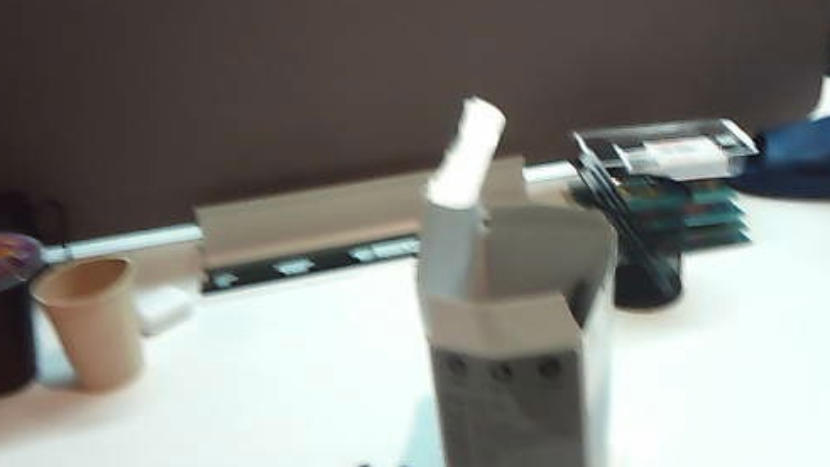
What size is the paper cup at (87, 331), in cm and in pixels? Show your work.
Real size ≈ 10.5 cm
Opposite edges: (80, 261), (94, 389)
Size in pixels = √((94 − 80)² + (389 − 261)²) = 129 px
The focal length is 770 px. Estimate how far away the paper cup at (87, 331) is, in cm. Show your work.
Distance = focal length × real size / size in pixels = 770 × 10.5 / 129 = 62.7 cm
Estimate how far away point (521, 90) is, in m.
0.896
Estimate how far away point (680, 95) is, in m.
0.948
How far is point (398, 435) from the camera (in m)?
0.555
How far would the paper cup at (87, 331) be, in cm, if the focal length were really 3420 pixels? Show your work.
Distance = focal length × real size / size in pixels = 3420 × 10.5 / 129 = 278.4 cm
